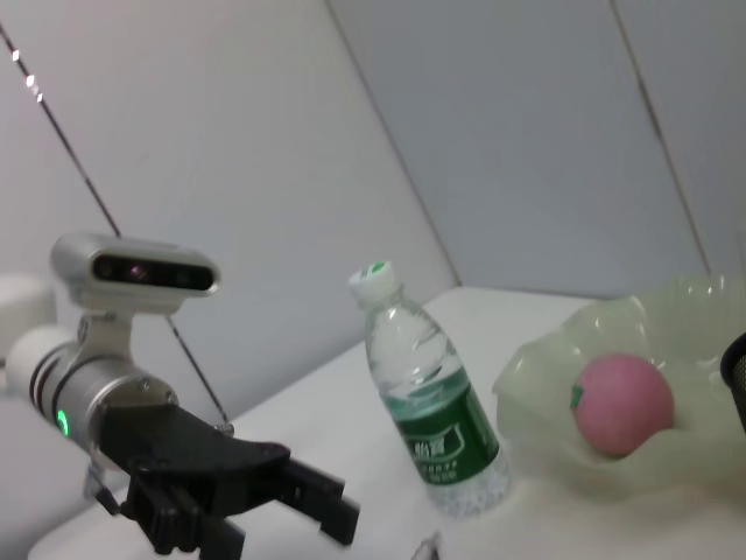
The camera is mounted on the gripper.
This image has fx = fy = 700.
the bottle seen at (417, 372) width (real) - 0.057 meters
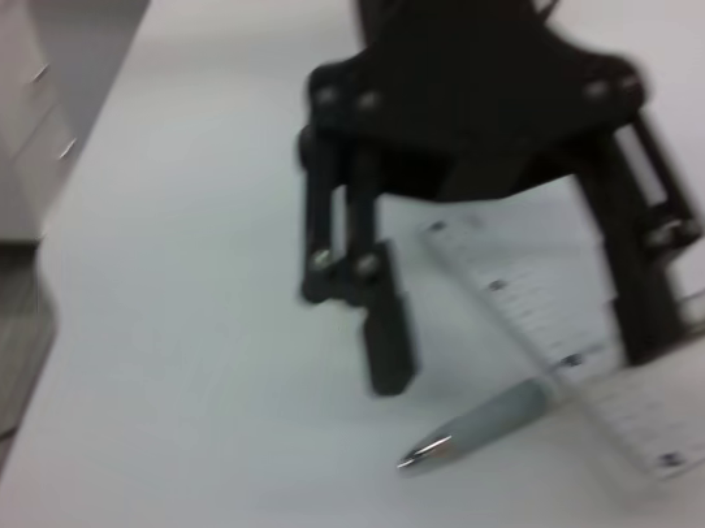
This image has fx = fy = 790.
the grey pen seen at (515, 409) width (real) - 0.011 meters
